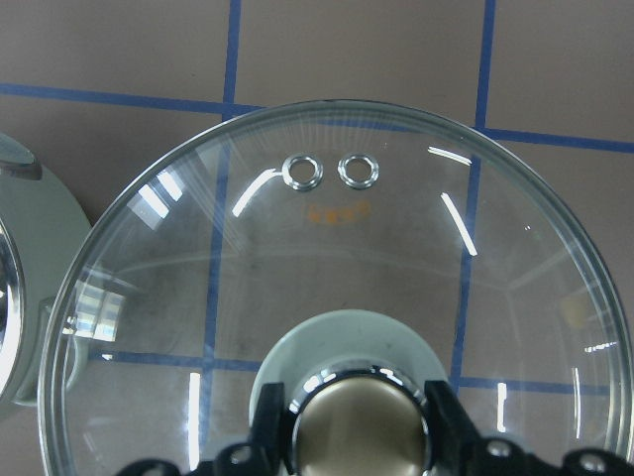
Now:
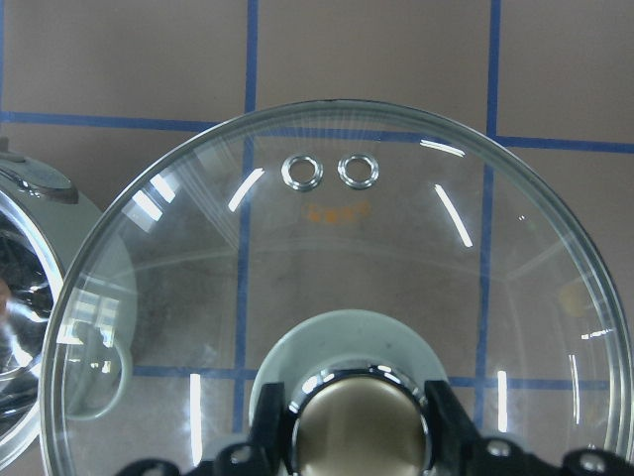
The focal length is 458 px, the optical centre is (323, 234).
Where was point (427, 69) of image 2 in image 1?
[416, 55]
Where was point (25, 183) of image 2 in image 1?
out of view
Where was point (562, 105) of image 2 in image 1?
[554, 99]
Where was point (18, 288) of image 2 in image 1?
out of view
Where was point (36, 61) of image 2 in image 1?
[3, 27]
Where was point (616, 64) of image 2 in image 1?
[612, 60]
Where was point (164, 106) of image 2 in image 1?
[139, 81]
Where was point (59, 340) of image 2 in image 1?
moved
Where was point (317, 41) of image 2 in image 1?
[303, 19]
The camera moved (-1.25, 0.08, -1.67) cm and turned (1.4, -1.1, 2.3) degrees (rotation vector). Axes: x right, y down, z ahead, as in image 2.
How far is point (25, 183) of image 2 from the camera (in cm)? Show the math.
In image 1: out of view, so can't triangulate
Depth ≈ 32.3 cm
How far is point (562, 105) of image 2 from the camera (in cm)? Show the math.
In image 1: (554, 99)
Lens distortion: small
With the camera's turn undone = (554, 99) rotated by (-1.4, 1.1, -2.3) degrees = (558, 100)
Disparity in y = 100 - 105 = -5 px, too small to triangulate
Depth ≈ 45.0 cm
